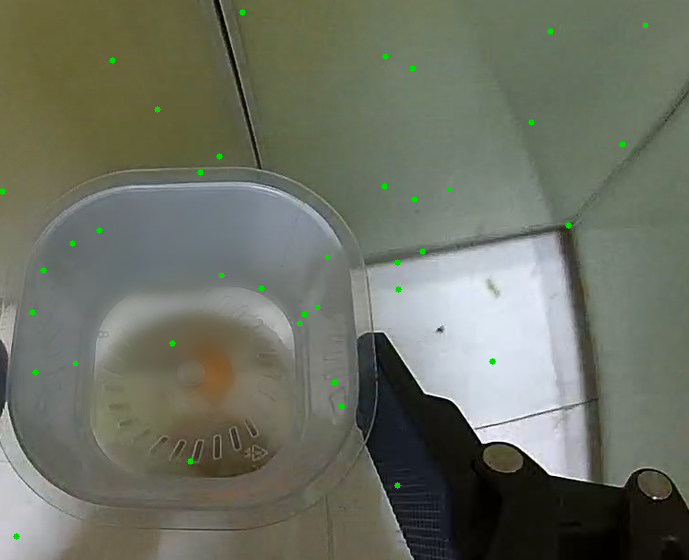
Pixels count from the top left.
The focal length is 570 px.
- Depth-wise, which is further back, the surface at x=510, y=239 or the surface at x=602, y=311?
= surface at x=510, y=239
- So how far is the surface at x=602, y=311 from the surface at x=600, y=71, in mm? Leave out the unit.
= 344
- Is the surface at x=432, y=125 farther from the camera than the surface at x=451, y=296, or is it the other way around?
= surface at x=451, y=296
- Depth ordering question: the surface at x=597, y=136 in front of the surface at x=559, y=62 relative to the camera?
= no
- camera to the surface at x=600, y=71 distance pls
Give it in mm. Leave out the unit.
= 313
